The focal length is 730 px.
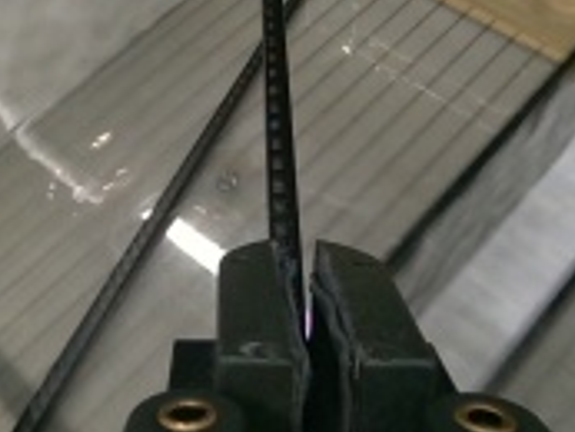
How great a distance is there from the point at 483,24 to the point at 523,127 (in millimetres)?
125

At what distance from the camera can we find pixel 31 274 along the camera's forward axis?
0.228 m

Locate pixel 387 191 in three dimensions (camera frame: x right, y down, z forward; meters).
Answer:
(0.032, -0.008, 0.243)

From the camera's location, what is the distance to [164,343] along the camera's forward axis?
21.5 cm

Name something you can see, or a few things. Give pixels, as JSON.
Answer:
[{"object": "thin black chopstick", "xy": [274, 98]}]

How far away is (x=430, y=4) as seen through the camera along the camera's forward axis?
11.16 inches

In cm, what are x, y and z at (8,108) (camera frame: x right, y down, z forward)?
(-9.8, -3.8, 24.6)

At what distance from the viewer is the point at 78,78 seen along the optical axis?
26.5 centimetres

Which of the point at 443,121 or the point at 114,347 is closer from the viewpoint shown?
the point at 114,347

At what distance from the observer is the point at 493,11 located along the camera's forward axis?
28.0cm

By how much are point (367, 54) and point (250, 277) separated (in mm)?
196

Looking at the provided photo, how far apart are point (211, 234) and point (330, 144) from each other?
53 millimetres

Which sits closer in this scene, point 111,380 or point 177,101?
point 111,380

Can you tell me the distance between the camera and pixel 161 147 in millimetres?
251

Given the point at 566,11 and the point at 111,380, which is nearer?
the point at 111,380

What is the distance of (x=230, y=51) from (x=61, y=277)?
0.106 meters

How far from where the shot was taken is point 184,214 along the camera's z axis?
238 millimetres

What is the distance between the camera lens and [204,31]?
27.8 centimetres
